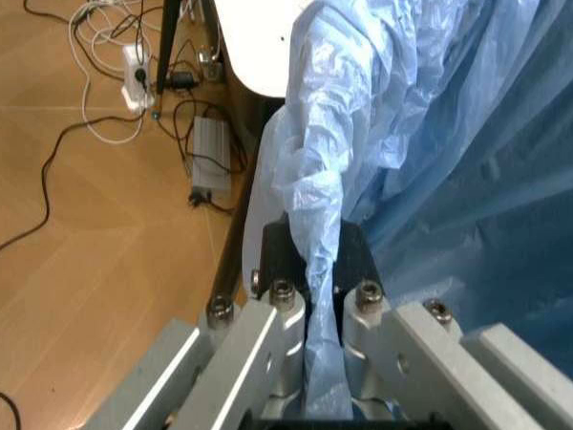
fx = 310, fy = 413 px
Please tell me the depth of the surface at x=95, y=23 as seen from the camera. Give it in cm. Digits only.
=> 127.5
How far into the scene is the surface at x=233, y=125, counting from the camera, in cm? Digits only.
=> 125.4
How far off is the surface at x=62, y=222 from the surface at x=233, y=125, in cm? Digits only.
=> 63.9
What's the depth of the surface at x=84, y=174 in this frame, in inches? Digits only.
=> 38.6
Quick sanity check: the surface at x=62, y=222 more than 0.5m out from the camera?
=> yep
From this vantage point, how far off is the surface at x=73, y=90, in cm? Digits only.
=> 109.9
